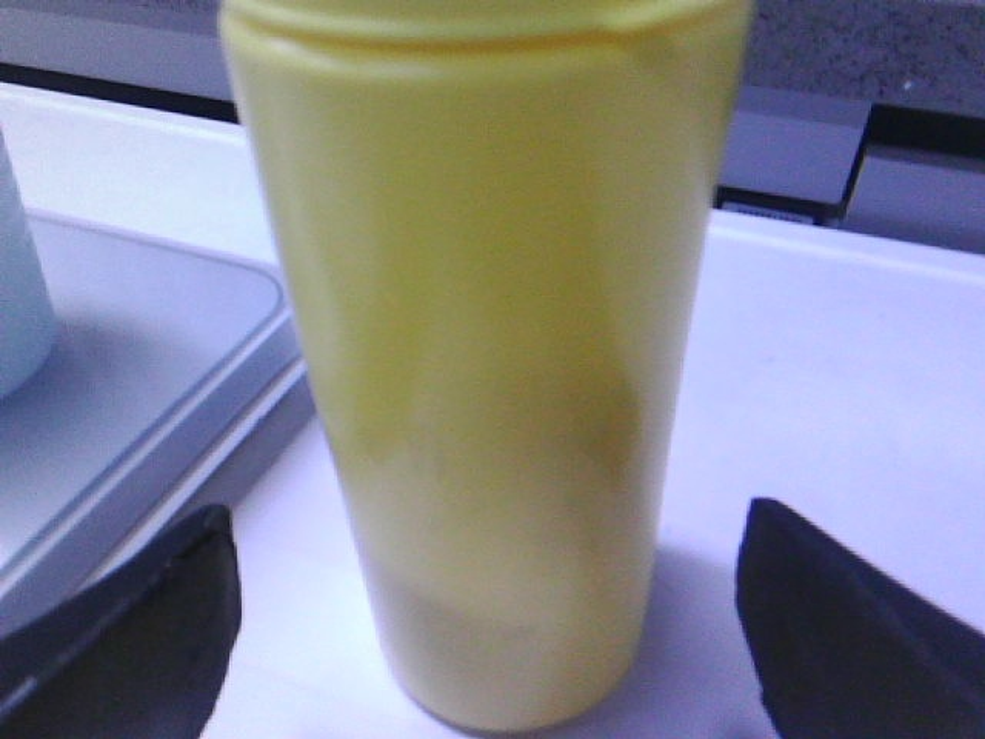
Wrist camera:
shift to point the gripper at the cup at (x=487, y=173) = left by 3 mm, up by 61 mm
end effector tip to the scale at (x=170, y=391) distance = 116 mm
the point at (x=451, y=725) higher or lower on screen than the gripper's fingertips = lower
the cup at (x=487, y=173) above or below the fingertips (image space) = above
